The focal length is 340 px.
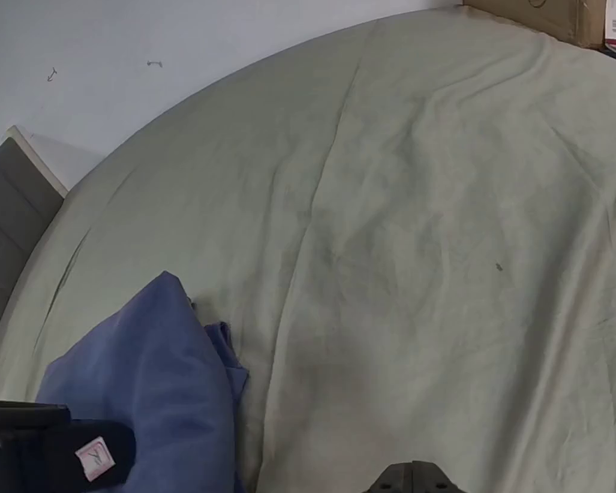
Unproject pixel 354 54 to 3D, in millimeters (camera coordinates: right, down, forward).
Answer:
(63, -377, 611)

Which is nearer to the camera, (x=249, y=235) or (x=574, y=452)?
(x=574, y=452)

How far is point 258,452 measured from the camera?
0.544 ft

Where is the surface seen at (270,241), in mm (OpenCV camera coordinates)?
(-30, -5, 282)

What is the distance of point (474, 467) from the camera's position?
113 mm

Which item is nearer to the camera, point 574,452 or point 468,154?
point 574,452

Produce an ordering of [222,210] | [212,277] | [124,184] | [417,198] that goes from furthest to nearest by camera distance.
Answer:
[124,184]
[222,210]
[212,277]
[417,198]

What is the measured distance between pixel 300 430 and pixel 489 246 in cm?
15.7

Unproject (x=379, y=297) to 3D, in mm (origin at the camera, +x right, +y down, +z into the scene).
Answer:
(43, 30, 199)

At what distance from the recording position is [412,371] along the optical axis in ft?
0.521

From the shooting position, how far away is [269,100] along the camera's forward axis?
570 millimetres

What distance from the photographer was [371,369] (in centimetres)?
17.0

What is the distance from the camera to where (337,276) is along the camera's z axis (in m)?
0.224

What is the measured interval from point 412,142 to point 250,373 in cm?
24.1

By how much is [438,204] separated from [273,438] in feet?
0.620

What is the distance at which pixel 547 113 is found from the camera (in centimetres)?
27.1

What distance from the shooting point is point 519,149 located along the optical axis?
245mm

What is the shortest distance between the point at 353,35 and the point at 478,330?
0.855 meters

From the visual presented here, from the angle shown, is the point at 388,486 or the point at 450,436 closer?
the point at 388,486

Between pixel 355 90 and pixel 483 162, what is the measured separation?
262mm

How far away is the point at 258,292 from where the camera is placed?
0.812 feet

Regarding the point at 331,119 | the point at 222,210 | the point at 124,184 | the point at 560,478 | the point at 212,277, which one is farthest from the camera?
the point at 124,184
